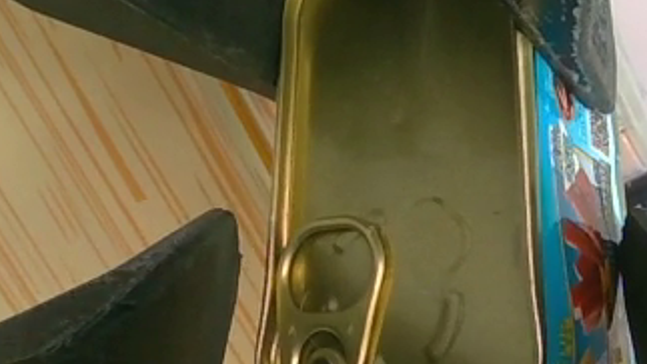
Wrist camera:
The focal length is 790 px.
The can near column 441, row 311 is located 33 millimetres from the end effector's fingertips.
